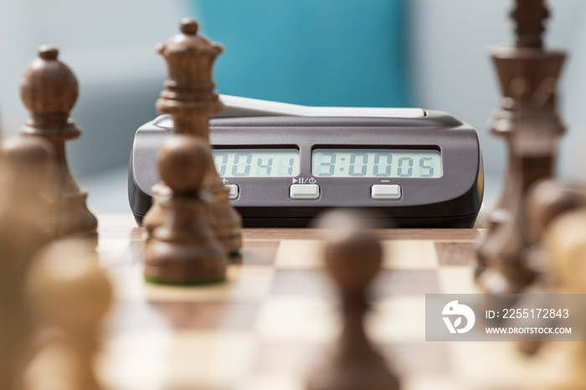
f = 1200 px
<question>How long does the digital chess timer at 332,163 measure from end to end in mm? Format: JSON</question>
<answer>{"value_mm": 163}</answer>
